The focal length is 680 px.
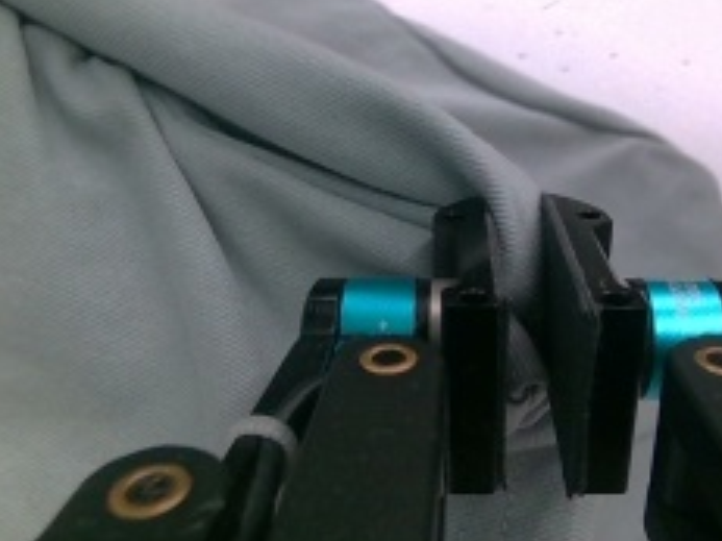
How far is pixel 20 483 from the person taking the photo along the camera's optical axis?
151 millimetres

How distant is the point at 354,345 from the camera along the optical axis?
0.077 metres

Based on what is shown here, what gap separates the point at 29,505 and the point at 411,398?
11.3 cm

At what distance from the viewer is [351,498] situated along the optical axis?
0.182 ft

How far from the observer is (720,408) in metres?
0.062

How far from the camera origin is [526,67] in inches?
11.08

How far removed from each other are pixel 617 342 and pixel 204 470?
1.93 inches

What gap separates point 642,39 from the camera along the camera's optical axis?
0.305m

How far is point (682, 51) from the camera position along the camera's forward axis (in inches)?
11.86

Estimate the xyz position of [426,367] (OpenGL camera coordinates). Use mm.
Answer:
(7, -10, -72)

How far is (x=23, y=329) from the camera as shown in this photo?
16.8 centimetres

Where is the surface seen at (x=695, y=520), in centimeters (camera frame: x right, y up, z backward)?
(3.5, -2.7, -6.8)

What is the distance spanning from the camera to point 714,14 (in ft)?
1.072

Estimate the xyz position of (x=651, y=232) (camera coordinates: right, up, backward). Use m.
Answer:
(0.090, 0.012, -0.201)

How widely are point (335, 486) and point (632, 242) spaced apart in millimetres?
168

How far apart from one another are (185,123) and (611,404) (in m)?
0.132

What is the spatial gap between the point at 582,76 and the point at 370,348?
24.4 centimetres
